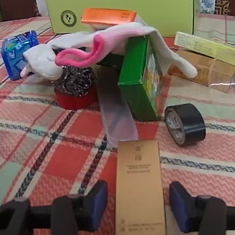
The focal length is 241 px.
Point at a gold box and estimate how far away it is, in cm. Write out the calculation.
Location: (139, 196)
Edges: (115, 195), (163, 195)
Size in pixels = 163 - 115 = 48 px
Real size ≈ 2.7 cm
Distance from the camera = focal length × real size / size in pixels = 241 × 2.7 / 48 = 13.6 cm
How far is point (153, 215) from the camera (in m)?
0.122
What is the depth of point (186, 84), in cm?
28.0
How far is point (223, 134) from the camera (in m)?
0.216
